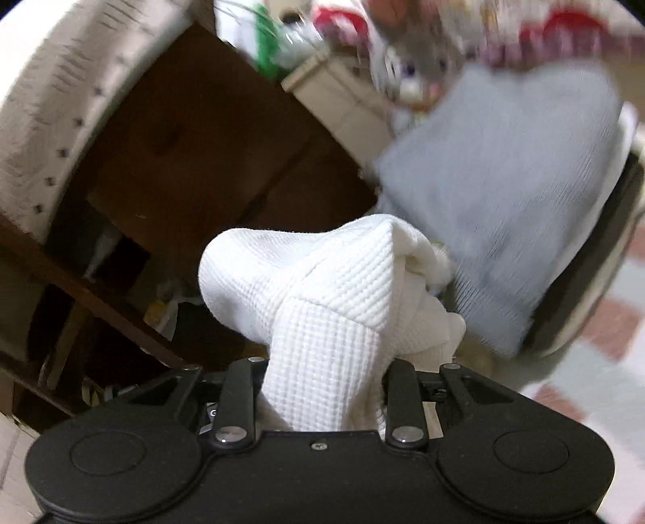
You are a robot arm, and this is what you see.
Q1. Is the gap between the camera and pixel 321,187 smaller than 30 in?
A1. Yes.

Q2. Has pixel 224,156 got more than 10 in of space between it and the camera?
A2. Yes.

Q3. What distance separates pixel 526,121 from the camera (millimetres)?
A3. 233 mm.

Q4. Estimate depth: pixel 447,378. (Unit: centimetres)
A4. 8.3 cm.

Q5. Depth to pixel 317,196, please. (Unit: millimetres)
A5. 528 mm.

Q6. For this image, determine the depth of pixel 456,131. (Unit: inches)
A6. 12.6 in.

